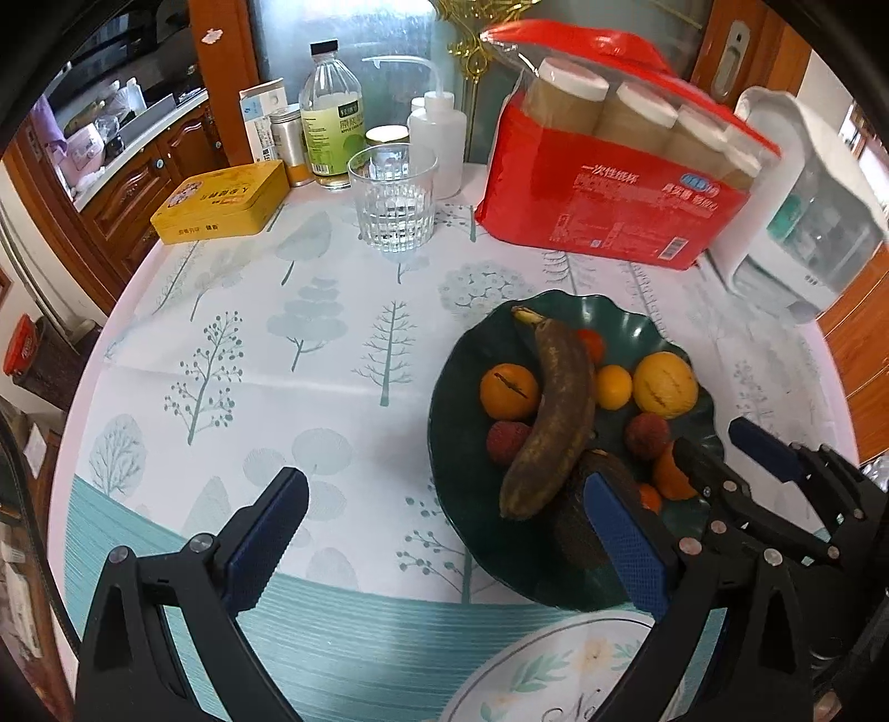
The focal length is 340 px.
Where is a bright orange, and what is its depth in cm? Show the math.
Location: (507, 392)
Edge pixels: (509, 364), (509, 420)
Size in the image = 420 - 364 = 56 px
Real size ≈ 3.7 cm
Depth = focal length * real size / size in the image = 340 * 3.7 / 56 = 22.5 cm
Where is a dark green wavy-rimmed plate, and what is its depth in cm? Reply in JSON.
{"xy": [517, 552], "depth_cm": 18.5}
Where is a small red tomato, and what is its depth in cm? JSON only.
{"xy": [594, 344], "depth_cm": 23.9}
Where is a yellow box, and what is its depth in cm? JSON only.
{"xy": [229, 201], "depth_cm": 29.2}
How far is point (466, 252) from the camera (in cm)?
32.2
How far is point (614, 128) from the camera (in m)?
0.195
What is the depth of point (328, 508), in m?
0.208
